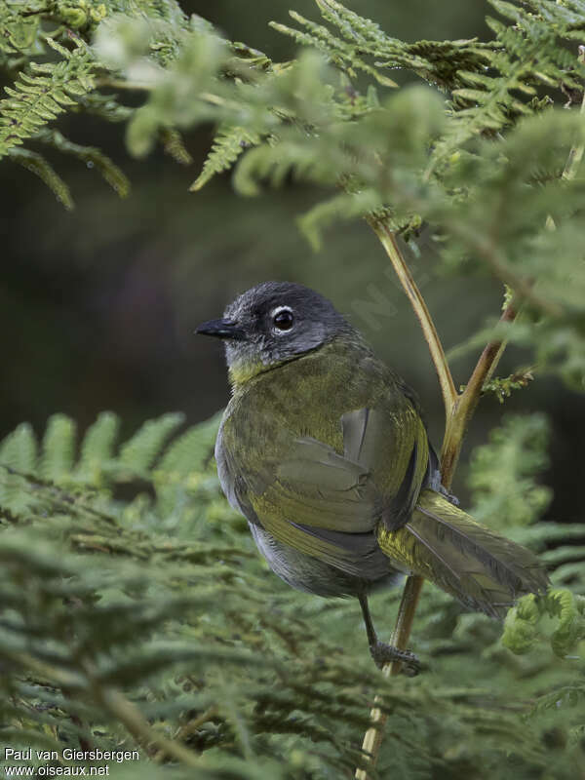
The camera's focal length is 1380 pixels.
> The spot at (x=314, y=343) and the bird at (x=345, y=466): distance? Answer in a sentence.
A string stretched from the spot at (x=314, y=343) to the bird at (x=345, y=466) would measure 10.8cm.
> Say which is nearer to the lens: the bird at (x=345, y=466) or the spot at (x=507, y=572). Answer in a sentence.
For the bird at (x=345, y=466) versus the spot at (x=507, y=572), closer to the camera is the spot at (x=507, y=572).
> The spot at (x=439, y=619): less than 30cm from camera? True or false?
False
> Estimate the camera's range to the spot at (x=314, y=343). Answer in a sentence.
Along the camera's viewing axis, the spot at (x=314, y=343) is 52.3cm out.
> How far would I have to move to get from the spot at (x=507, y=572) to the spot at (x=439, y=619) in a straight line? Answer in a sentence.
The estimated distance from the spot at (x=439, y=619) to the spot at (x=507, y=572) is 10.2cm.
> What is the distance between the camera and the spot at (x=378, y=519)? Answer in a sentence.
From the lens, the spot at (x=378, y=519) is about 40.6cm away.
